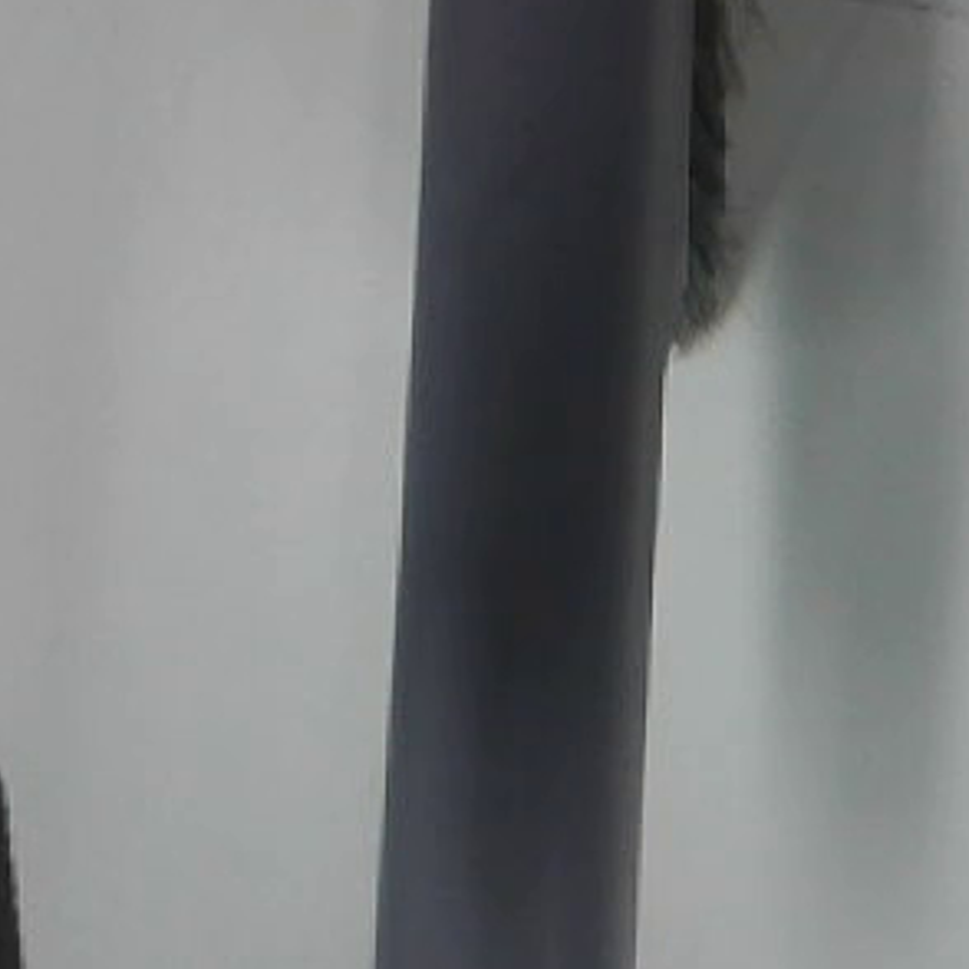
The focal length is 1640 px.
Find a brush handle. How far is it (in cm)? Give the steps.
Location: (558, 77)
Edges: (408, 500), (655, 514)
Apparent span = √((655 − 408)² + (514 − 500)²) = 247 px
True span ≈ 2.8 cm
Depth = focal length × true span ÷ apparent span = 1640 × 2.8 ÷ 247 = 18.6 cm
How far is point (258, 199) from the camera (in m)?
0.309
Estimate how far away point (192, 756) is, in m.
0.325
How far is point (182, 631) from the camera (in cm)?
32.2
